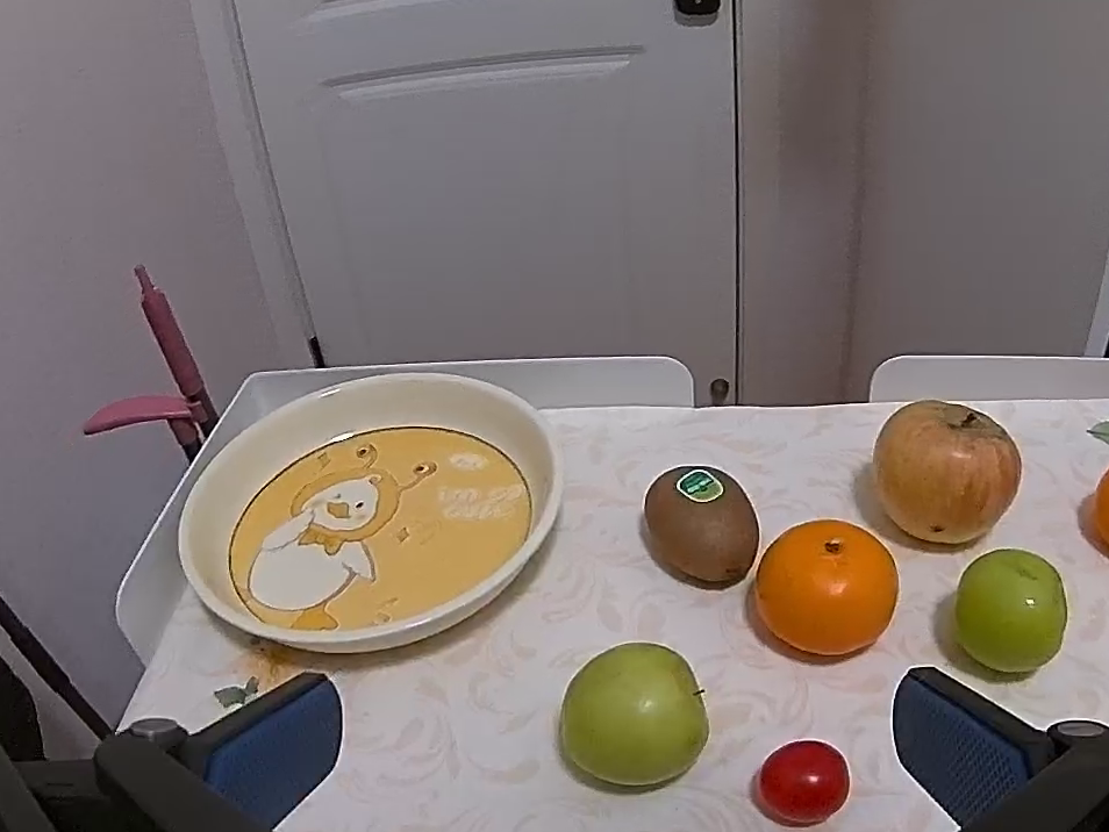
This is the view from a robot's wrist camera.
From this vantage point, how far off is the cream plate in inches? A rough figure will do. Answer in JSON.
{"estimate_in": 18}
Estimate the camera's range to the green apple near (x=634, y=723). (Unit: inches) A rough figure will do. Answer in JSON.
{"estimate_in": 12}
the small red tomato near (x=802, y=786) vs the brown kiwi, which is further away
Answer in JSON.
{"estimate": "brown kiwi"}
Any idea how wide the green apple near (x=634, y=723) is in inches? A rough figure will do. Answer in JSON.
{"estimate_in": 2}
